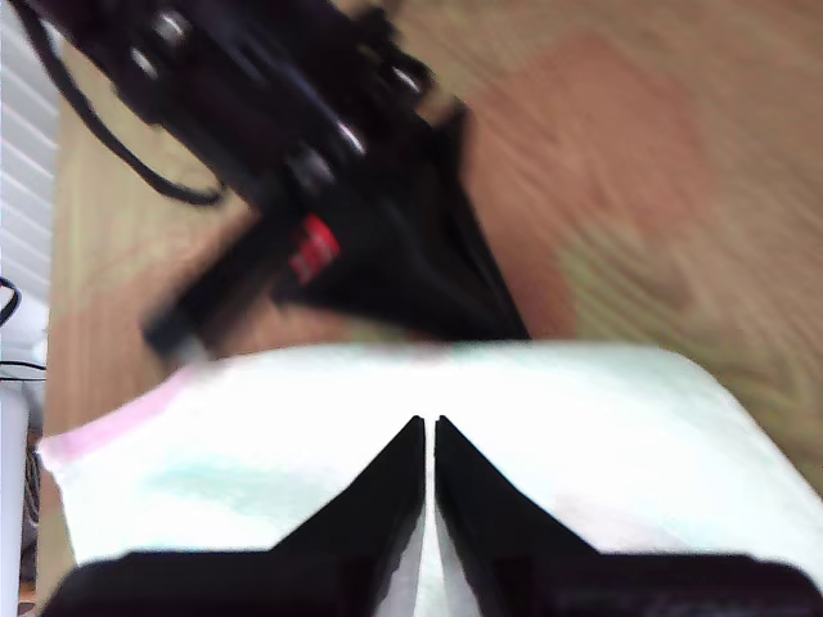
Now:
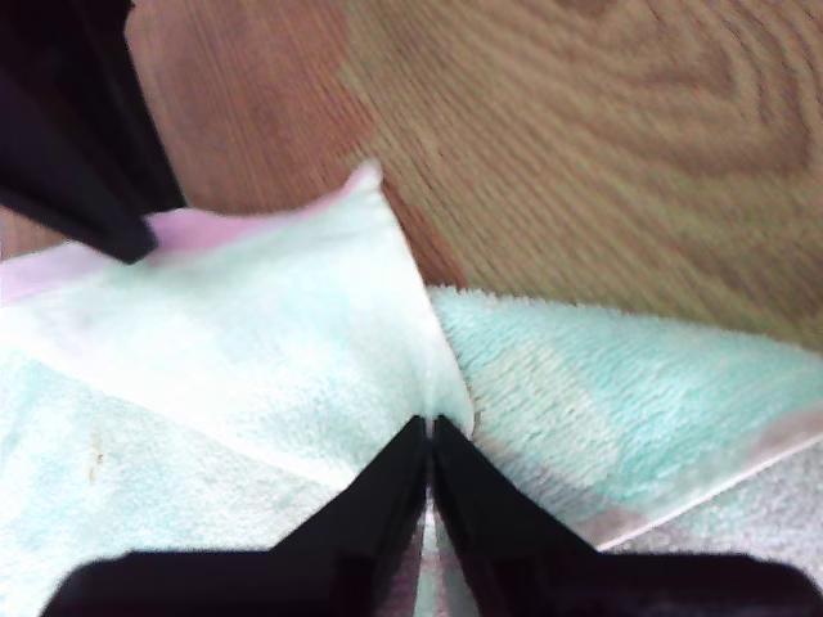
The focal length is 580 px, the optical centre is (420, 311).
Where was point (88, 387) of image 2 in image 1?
hidden
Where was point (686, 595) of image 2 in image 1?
on the gripper
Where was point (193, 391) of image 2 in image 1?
hidden
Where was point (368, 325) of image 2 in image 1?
hidden
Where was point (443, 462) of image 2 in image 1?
on the gripper
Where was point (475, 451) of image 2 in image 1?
on the gripper
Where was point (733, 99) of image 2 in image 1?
[793, 398]
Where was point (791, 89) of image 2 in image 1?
out of view
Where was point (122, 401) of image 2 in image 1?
hidden
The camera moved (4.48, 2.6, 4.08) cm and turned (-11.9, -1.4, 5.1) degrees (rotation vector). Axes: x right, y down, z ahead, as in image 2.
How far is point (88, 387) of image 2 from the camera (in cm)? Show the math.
Match in image 1: hidden, so can't triangulate
Depth by eye ~ 18.9 cm
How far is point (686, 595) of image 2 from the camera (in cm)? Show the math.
Match in image 1: it moves with the camera, so can't triangulate
Depth by eye ~ 5.2 cm
